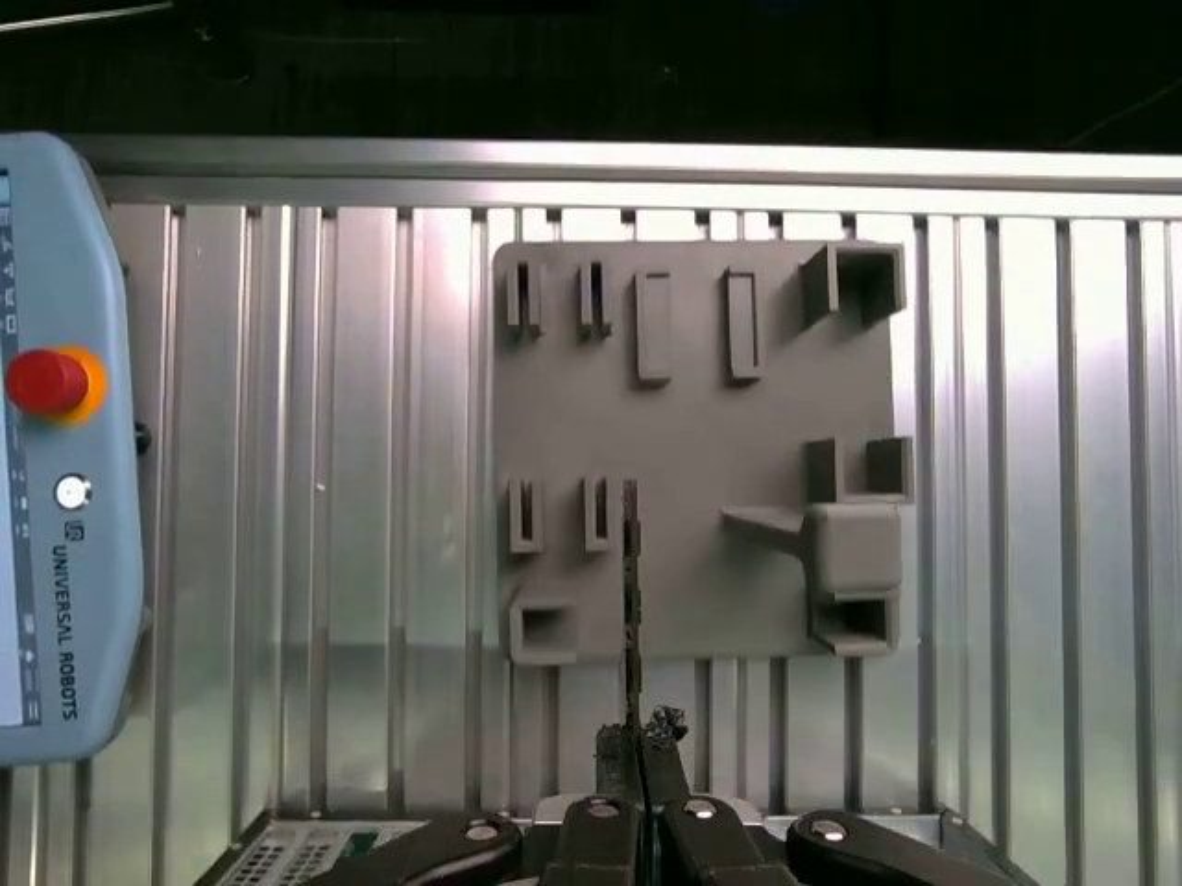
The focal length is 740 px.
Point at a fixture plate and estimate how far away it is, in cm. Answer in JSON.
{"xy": [721, 445], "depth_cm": 37.7}
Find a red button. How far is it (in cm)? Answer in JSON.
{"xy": [47, 383], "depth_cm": 31.5}
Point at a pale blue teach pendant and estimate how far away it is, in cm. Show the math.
Position in the image: (65, 611)
Endpoints: (72, 148), (72, 761)
Apparent span = 761 − 148 = 613 px
Physical span ≈ 28.6 cm
Distance from the camera = focal length × physical span / apparent span = 740 × 28.6 / 613 = 34.5 cm
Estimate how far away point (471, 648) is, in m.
0.377
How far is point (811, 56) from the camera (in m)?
1.192
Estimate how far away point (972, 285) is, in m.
0.393
